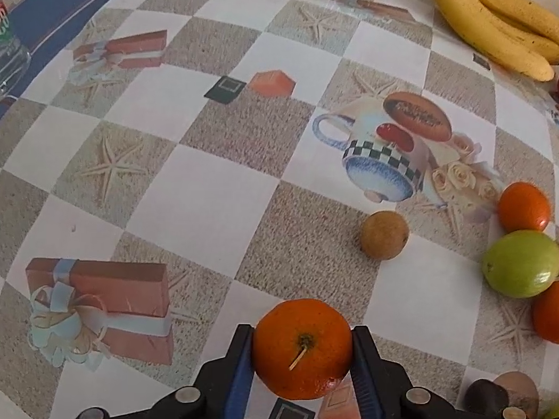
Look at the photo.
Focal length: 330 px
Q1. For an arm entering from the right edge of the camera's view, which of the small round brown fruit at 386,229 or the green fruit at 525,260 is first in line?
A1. the green fruit

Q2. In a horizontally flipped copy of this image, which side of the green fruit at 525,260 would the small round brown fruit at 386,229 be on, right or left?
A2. right

